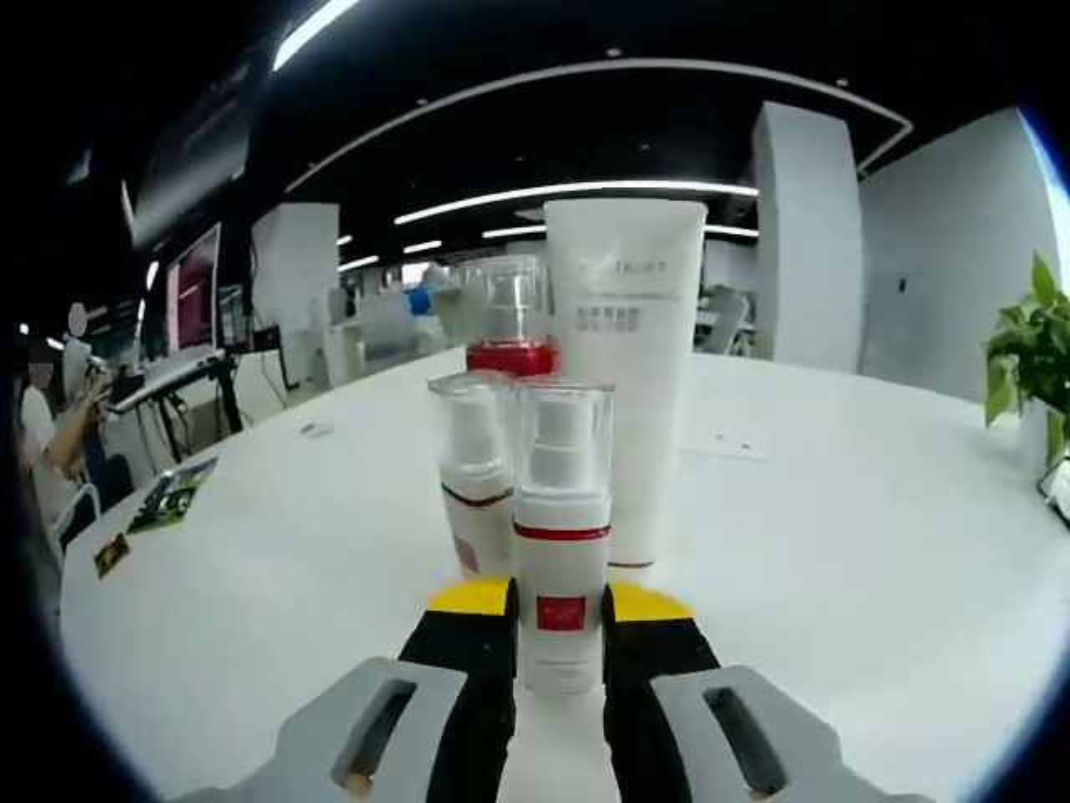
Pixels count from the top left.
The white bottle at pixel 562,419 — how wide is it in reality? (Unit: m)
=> Roughly 0.026 meters
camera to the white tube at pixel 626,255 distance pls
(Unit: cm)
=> Roughly 10.9 centimeters
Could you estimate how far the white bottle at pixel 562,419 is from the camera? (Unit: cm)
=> Roughly 9.0 centimeters
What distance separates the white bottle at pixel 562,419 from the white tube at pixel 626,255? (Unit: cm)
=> Roughly 6.2 centimeters
